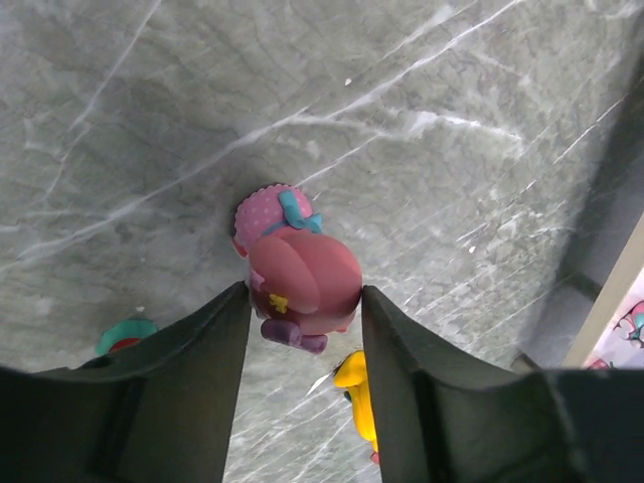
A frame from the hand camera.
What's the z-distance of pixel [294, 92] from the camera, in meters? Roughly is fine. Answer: About 0.14 meters.
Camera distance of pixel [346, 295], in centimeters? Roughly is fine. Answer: Depth: 14 centimeters.
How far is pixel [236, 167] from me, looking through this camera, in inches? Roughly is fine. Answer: It's roughly 6 inches from the lens.
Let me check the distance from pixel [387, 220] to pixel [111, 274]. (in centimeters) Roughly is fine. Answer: Around 13 centimeters, point to point.
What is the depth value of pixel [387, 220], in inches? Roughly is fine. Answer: Around 8 inches.
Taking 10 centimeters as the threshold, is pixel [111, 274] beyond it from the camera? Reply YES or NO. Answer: YES.
